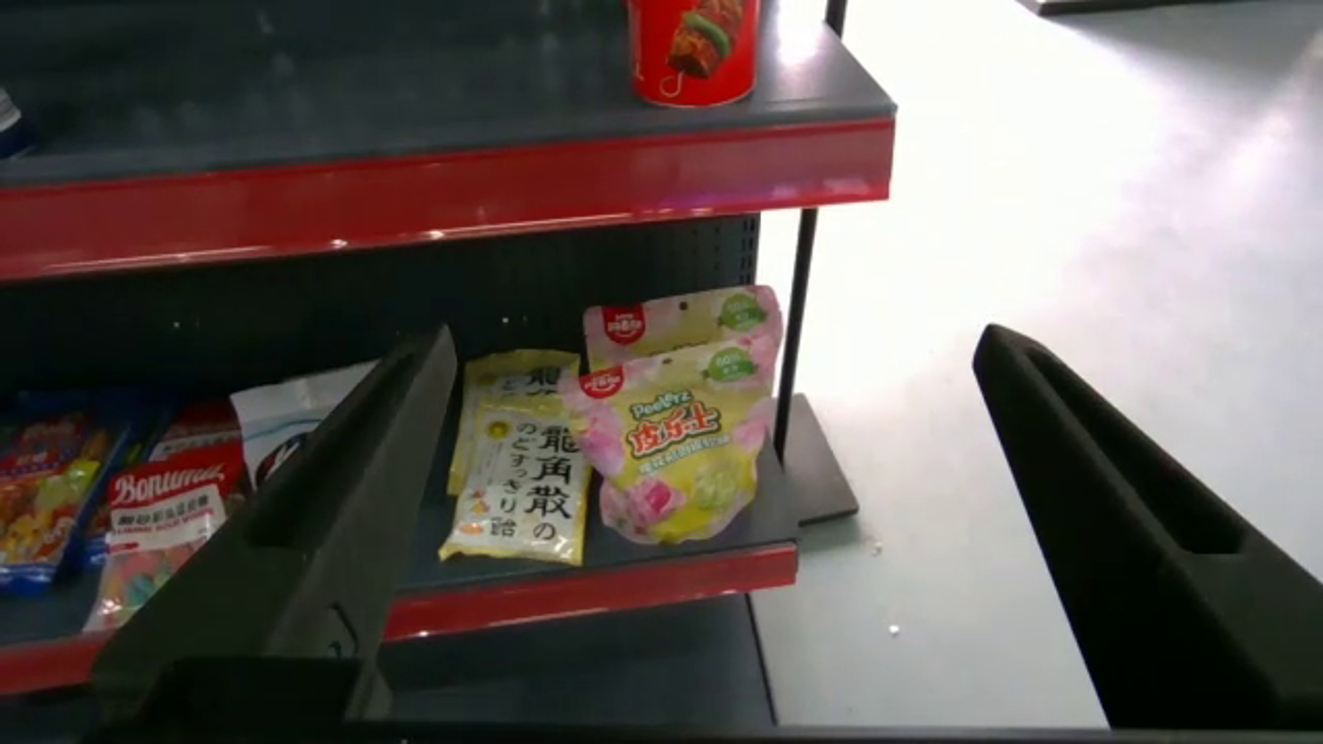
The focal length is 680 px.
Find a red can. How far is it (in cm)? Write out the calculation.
Location: (691, 34)
Opposite edges: (633, 53), (755, 53)
Apparent span = 755 - 633 = 122 px
Physical span ≈ 5.9 cm
Distance from the camera = focal length × physical span / apparent span = 680 × 5.9 / 122 = 32.9 cm
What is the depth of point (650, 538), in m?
0.63
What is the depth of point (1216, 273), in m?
1.75
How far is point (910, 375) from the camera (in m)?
1.51
